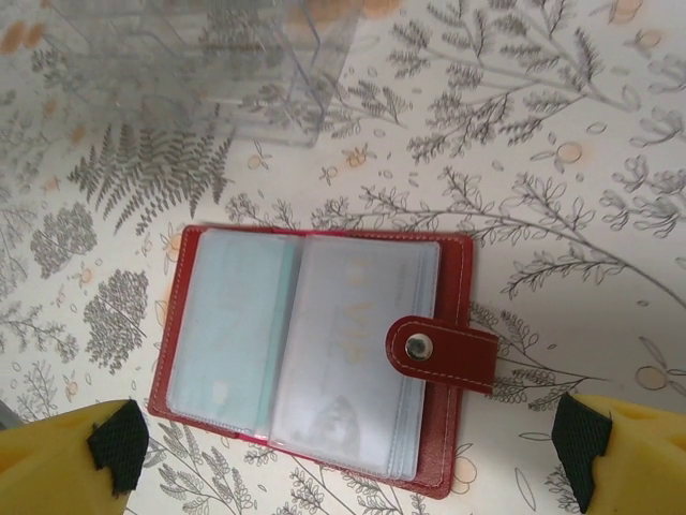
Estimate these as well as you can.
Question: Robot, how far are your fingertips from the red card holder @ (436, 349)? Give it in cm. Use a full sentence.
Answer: The distance separating the red card holder from the fingertips is 6.4 cm.

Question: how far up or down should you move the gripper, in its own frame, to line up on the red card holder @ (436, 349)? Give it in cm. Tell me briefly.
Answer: Move 2.1 cm down.

